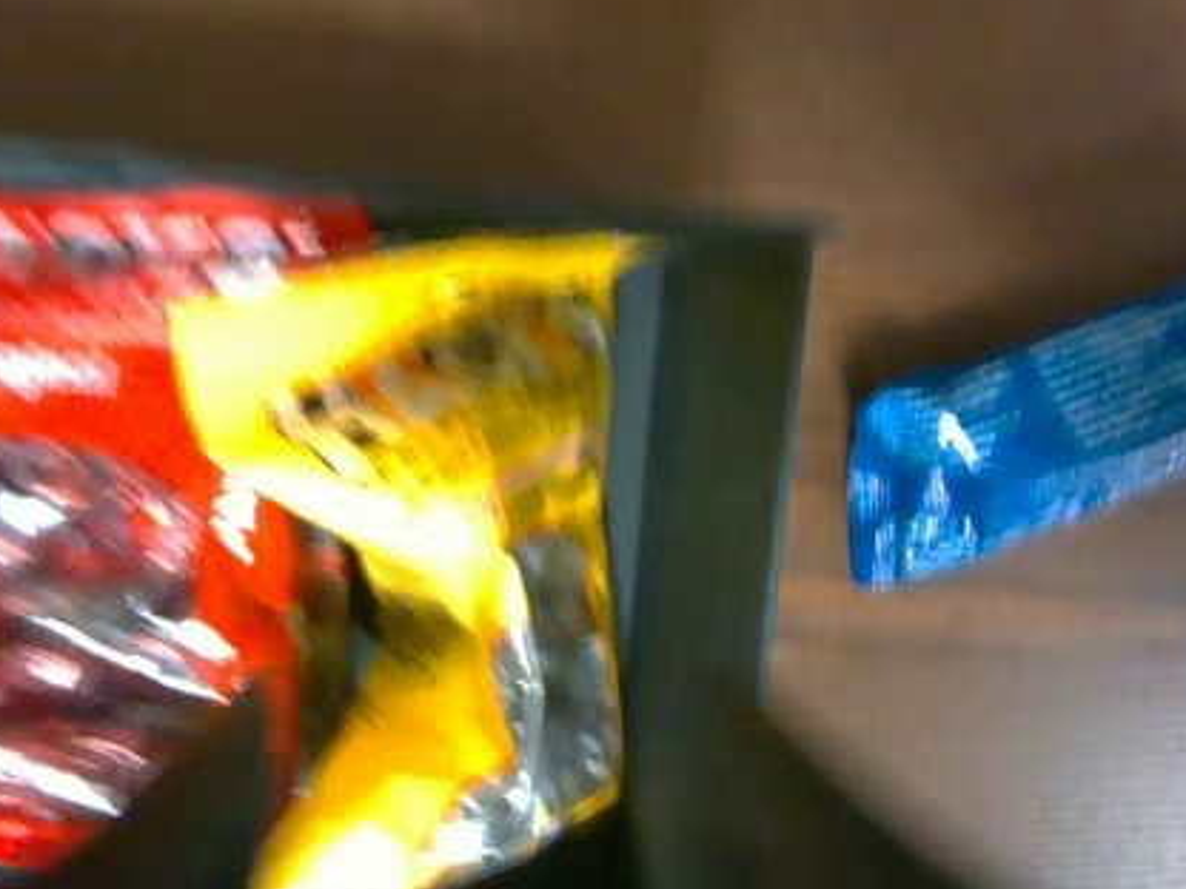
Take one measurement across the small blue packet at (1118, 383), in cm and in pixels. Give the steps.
Physical size ≈ 4.2 cm
Opposite edges: (1096, 321), (1155, 484)
Apparent size = √((1155 − 1096)² + (484 − 321)²) = 173 px
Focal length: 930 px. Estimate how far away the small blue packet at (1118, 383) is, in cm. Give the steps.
Depth = focal length × physical size ÷ apparent size = 930 × 4.2 ÷ 173 = 22.6 cm
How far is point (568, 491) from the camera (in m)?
0.20
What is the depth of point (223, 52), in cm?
21.6
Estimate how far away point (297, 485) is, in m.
0.17
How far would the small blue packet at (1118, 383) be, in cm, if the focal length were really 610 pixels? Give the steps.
Depth = focal length × physical size ÷ apparent size = 610 × 4.2 ÷ 173 = 14.8 cm
